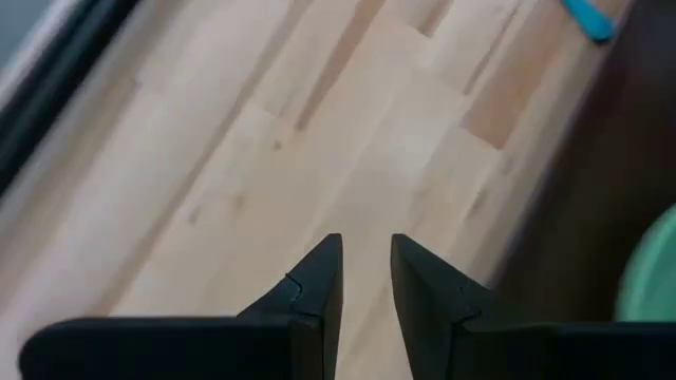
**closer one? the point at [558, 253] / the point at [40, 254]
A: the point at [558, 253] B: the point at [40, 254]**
B

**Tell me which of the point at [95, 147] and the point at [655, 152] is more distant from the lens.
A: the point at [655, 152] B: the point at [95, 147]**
A

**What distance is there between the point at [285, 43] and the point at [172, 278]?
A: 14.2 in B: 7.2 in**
B

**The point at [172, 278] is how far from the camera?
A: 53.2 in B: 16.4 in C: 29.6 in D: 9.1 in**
D

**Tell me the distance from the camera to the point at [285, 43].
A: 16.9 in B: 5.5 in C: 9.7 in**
C

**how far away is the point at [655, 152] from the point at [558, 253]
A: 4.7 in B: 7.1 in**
A

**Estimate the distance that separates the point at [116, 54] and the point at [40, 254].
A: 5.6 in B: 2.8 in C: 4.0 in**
A

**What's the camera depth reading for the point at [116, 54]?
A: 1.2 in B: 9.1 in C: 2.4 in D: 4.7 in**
B

